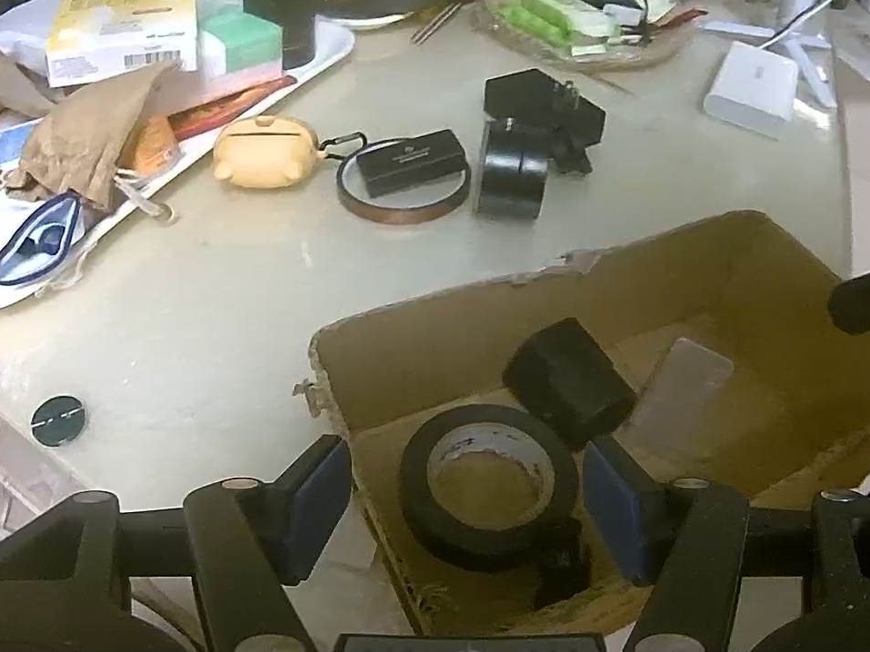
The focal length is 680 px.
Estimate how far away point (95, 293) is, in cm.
36.0
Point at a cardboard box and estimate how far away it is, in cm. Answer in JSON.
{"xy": [665, 272], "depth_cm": 32.5}
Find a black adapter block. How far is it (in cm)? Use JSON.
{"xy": [569, 376], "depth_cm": 29.2}
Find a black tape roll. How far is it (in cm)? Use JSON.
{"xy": [488, 481], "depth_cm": 28.4}
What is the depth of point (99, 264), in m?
0.38
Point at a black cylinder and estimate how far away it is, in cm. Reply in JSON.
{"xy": [513, 176], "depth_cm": 39.3}
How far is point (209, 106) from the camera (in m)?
0.49
